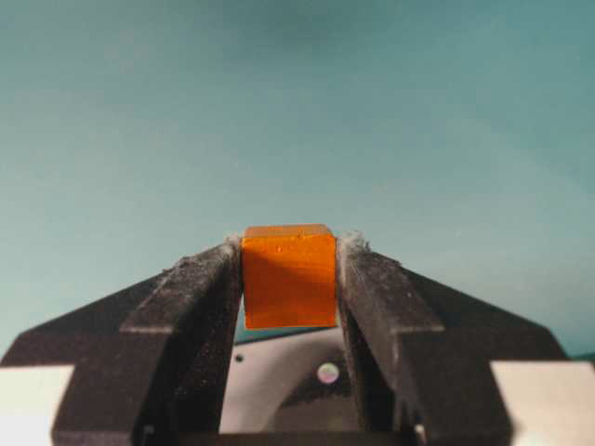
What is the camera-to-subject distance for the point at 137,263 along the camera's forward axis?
322 millimetres

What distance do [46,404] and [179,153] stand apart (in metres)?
0.247

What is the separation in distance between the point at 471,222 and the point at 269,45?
0.137 m

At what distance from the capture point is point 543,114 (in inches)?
11.93

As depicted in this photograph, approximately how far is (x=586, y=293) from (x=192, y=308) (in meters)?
0.263

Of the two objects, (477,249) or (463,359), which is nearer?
(463,359)

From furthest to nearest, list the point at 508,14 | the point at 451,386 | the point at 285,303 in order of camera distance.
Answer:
the point at 508,14, the point at 285,303, the point at 451,386

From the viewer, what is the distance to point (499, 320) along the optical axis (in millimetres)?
93

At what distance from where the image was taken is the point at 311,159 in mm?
312

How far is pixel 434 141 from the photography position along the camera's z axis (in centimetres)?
30.8

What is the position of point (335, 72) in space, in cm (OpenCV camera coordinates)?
(2.1, -8.1, 30.6)

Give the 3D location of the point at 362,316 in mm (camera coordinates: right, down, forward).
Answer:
(14, 17, 120)

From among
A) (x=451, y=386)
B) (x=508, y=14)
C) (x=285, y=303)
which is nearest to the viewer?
(x=451, y=386)

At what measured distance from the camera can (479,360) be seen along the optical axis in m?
0.080

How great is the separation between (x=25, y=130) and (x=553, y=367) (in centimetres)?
30.5

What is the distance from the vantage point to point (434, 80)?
0.997 ft

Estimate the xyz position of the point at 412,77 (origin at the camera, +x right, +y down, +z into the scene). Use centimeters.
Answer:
(6.0, -7.8, 30.4)

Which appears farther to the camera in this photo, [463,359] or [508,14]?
[508,14]

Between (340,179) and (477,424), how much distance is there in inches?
9.50

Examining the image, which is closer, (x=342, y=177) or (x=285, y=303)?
(x=285, y=303)

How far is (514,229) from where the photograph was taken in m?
0.308

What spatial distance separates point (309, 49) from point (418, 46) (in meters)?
0.055

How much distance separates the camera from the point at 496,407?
0.251 ft
